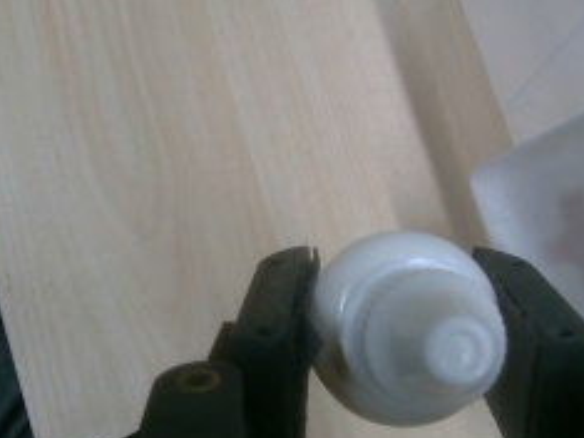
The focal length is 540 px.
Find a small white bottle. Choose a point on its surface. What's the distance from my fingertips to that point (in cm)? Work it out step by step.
Where the fingertips would meet: at (382, 285), depth ≈ 11.2 cm
Small white bottle: at (403, 304), depth ≈ 7.7 cm
Forward = object depth - fingertip depth = 7.7 - 11.2 = -3.5 cm
Right of the fingertips ≈ 0.0 cm
Down from the fingertips ≈ 0.1 cm
Straight-line distance = √(forward² + right² + down²) = √((-3.5)² + 0.0² + 0.1²) = 3.5 cm
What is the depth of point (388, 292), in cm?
7.9
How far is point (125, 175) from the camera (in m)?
0.213
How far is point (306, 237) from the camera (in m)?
0.214
